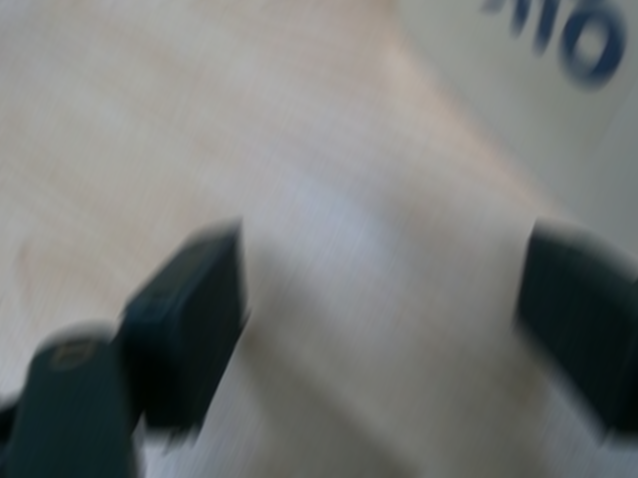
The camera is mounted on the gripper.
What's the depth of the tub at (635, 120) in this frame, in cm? 8.1 centimetres
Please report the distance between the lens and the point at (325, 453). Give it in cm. 9.3 centimetres
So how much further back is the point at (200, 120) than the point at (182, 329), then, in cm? 8.3 centimetres
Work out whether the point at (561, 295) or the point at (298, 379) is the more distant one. The point at (298, 379)
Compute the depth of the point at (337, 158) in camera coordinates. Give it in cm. 13.4 centimetres
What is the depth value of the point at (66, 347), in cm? 6.5 centimetres
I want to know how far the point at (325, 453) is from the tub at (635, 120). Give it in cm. 9.3 centimetres
